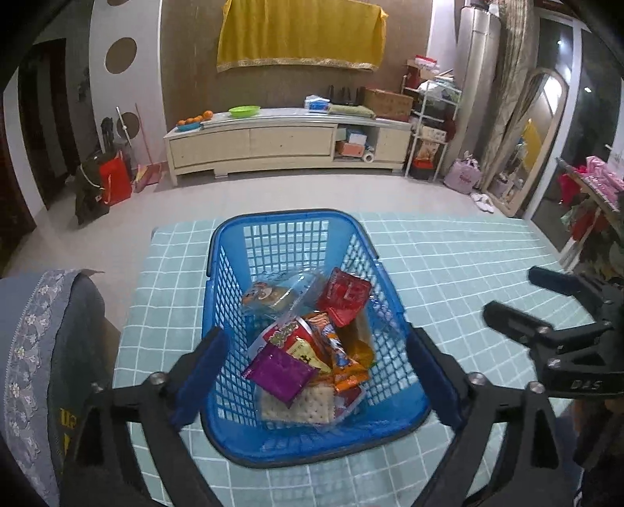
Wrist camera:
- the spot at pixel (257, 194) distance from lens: 4.3 feet.
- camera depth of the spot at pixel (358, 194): 4.6 feet.
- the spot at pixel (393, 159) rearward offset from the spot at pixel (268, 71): 1.2 feet.
